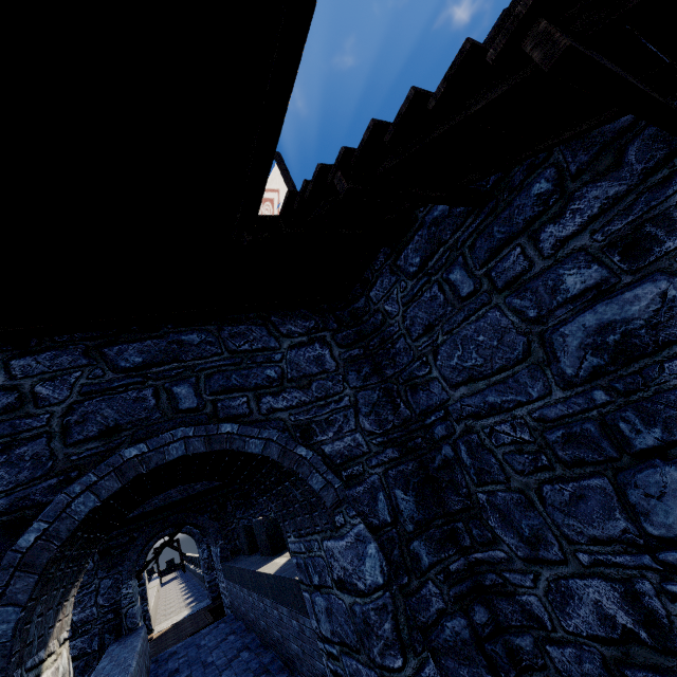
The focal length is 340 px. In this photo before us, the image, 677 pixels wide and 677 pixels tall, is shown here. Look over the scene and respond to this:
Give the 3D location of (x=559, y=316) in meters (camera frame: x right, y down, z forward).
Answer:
(1.98, -0.19, 3.04)

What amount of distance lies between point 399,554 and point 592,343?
318cm

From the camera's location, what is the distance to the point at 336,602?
4.16 metres

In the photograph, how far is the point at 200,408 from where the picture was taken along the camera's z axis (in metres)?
3.99

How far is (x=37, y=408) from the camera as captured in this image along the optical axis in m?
3.38

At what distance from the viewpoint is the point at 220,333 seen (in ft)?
15.0

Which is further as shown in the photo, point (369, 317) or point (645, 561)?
point (369, 317)

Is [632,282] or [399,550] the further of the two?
[399,550]

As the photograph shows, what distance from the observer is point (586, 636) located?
3273mm

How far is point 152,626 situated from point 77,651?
8218mm

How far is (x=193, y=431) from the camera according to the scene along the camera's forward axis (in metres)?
3.75

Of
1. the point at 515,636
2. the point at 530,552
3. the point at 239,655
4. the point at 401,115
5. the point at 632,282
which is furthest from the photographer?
the point at 239,655

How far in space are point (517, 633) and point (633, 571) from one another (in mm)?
1795

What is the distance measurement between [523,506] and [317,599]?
10.1 feet

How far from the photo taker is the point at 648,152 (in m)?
2.39

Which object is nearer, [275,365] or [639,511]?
[639,511]

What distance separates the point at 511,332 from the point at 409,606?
327 cm

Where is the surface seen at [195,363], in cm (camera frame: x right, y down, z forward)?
(-179, 31, 423)

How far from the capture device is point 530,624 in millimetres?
3777

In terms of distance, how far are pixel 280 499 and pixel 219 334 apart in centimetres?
257

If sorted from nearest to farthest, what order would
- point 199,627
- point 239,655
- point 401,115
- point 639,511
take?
point 401,115 < point 639,511 < point 239,655 < point 199,627

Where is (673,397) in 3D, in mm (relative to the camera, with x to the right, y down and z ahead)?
(2451, 430, 2479)

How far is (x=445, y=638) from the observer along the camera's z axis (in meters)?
3.83
